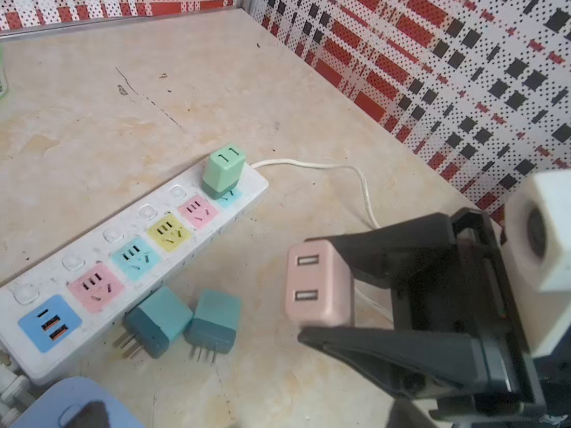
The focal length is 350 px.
A list sorted from nearest to farthest from the camera puts the pink plug seen at (x=318, y=272) before the green plug seen at (x=225, y=166). Is that order wrong or correct? correct
Considering only the long white plastic power strip seen at (x=62, y=304) and the pink plug seen at (x=318, y=272), is the long white plastic power strip seen at (x=62, y=304) in the foreground or the background? the background
If this photo were rotated 90 degrees counterclockwise, would the long white plastic power strip seen at (x=62, y=304) be above or below the green plug seen at (x=225, y=166)? below
If you packed items into a bag while scanning the picture left to right, would the green plug seen at (x=225, y=166) go in after the pink plug seen at (x=318, y=272)? no
From the camera's own point of view, is the long white plastic power strip seen at (x=62, y=304) toward its right or left? left
